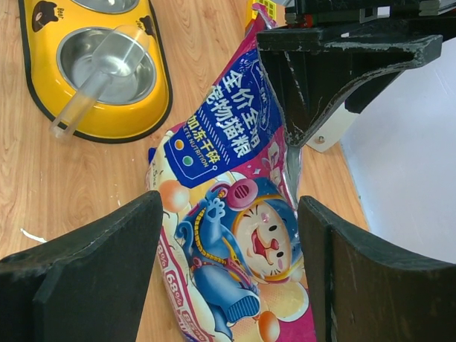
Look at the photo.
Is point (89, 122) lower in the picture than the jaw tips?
no
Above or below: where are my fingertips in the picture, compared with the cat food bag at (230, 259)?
above
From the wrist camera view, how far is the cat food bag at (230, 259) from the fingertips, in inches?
about 6.9 in
